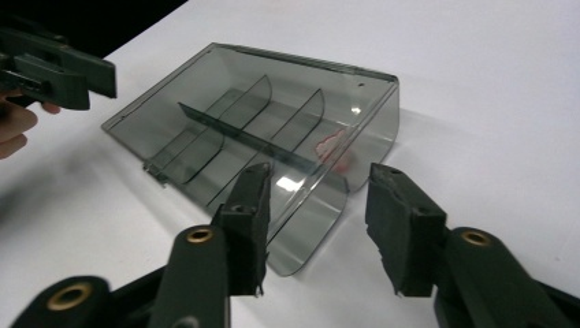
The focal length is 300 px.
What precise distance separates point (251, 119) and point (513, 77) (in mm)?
198

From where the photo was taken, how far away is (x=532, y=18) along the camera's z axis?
0.238 metres

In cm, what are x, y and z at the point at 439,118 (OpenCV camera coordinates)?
(10.2, -3.1, 20.1)

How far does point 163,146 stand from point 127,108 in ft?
0.152

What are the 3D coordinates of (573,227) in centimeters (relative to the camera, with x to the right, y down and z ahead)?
(13.1, 2.9, 13.7)

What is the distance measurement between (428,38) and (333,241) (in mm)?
206

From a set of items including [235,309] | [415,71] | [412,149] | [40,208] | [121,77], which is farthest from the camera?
[121,77]

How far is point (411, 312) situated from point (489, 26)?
244 mm

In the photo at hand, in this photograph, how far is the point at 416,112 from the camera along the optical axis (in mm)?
210

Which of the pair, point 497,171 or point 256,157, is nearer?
point 497,171

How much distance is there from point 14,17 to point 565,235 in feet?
1.223

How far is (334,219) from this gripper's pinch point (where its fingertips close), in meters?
0.071

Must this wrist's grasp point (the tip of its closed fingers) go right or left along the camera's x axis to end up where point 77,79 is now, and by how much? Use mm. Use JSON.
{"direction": "left", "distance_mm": 137}

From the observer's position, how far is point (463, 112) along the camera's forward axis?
198mm

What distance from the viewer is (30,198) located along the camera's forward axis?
0.952 feet

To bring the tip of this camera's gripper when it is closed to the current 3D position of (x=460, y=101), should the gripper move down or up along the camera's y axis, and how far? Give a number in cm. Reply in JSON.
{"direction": "up", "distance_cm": 5.0}

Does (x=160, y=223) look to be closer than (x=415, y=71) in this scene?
Yes

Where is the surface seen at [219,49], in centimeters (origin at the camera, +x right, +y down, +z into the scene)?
(-6.4, -10.5, 27.3)

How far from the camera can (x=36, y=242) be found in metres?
0.245

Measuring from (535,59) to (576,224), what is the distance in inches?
5.22

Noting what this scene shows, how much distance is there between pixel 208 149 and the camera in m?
0.251

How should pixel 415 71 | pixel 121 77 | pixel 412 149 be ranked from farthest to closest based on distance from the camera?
pixel 121 77
pixel 415 71
pixel 412 149

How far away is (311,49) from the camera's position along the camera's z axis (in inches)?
12.12

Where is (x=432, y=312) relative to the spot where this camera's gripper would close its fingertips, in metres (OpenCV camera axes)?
(0.055, 0.060, 0.020)

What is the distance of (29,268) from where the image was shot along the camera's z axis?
0.228m

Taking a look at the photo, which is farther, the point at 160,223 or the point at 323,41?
the point at 323,41

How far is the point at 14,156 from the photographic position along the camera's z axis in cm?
36.1
